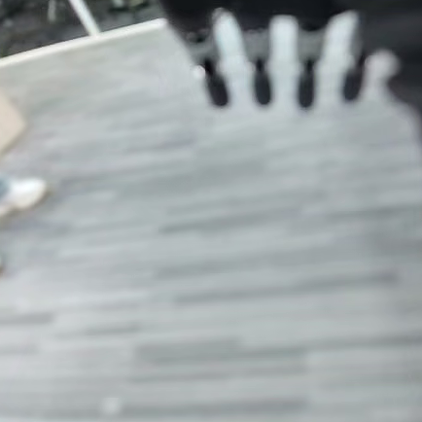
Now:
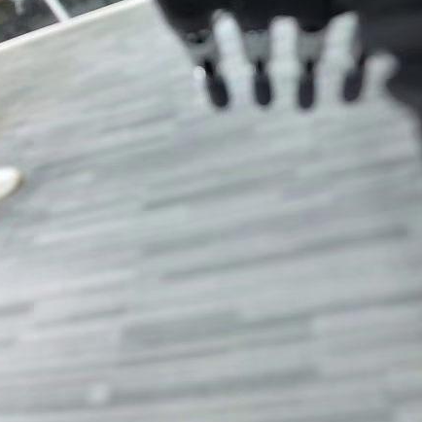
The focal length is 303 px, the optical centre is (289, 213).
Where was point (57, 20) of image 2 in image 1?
[88, 33]
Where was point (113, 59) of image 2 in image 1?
[138, 79]
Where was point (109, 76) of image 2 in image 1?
[134, 95]
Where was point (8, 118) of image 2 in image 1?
[37, 128]
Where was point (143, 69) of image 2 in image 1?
[166, 92]
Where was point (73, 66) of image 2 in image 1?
[100, 82]
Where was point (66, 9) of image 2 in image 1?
[97, 23]
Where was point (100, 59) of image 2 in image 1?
[127, 78]
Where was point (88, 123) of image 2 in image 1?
[113, 141]
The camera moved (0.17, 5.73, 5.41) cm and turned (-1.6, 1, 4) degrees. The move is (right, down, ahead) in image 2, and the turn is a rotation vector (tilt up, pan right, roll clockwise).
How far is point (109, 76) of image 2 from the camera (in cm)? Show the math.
In image 1: (134, 95)
Lens distortion: small
Corrected for the turn = (134, 95) rotated by (1.6, -1, -4) degrees = (117, 96)
Parallax in y = 96 - 76 = 20 px
Pixels from centre = 96 - 213 = -117 px
Depth = (focal length · move down - pixels from centre · move ahead) / parallax = (303 · 5.73 - (-117) · 5.41) / 20 = (1736.19 - (-632.97)) / 20 = 2369.16 / 20 = 118.5 cm
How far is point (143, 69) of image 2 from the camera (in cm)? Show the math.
In image 1: (166, 92)
Lens distortion: small
Corrected for the turn = (166, 92) rotated by (1.6, -1, -4) degrees = (150, 90)
Parallax in y = 90 - 69 = 21 px
Pixels from centre = 90 - 213 = -123 px
Depth = (focal length · move down - pixels from centre · move ahead) / parallax = (303 · 5.73 - (-123) · 5.41) / 21 = (1736.19 - (-665.43)) / 21 = 2401.62 / 21 = 114.4 cm
